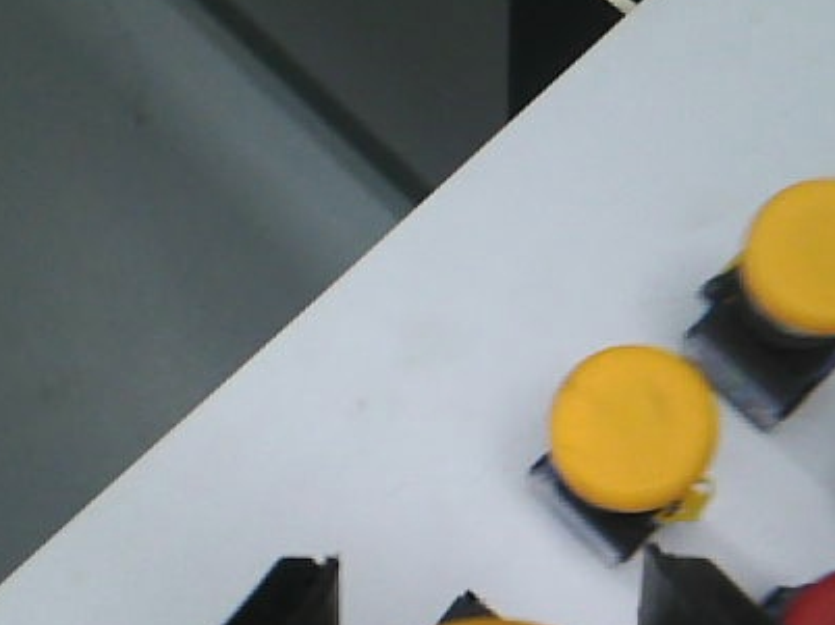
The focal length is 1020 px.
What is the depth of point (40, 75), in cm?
122.7
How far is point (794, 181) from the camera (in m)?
0.320
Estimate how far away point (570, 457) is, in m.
0.221
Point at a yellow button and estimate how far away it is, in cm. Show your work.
Position in the image: (636, 408)
Edge pixels: (551, 429), (717, 429)
Span in the image = 717 - 551 = 166 px
True span ≈ 3.6 cm
Distance = focal length × true span / span in the image = 1020 × 3.6 / 166 = 22.1 cm
